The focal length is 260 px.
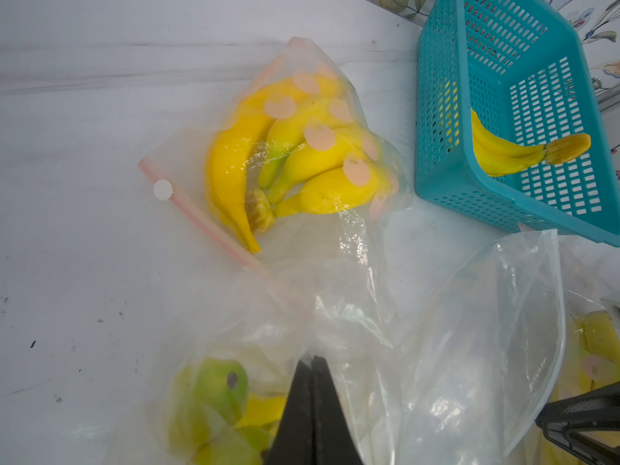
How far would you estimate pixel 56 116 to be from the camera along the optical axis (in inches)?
8.34

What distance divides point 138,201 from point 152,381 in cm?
13.2

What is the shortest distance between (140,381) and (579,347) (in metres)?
0.471

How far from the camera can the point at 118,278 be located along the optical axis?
0.203 metres

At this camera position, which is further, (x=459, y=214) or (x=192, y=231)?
(x=459, y=214)

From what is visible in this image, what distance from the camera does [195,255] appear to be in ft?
0.735

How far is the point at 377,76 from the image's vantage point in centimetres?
36.1

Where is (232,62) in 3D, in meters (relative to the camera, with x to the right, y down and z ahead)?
(-0.084, -0.174, 0.282)

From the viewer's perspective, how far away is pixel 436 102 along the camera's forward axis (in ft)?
1.021

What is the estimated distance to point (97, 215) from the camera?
0.679ft

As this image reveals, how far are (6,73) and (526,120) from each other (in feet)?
2.100

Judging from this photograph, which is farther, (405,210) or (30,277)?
(405,210)

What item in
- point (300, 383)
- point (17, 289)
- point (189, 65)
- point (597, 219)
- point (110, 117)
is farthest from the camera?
point (597, 219)

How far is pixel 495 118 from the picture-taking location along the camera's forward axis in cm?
44.2

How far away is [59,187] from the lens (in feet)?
0.663

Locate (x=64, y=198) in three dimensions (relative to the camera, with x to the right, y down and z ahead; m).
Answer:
(-0.188, -0.025, 0.202)

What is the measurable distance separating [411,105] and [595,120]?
0.246m
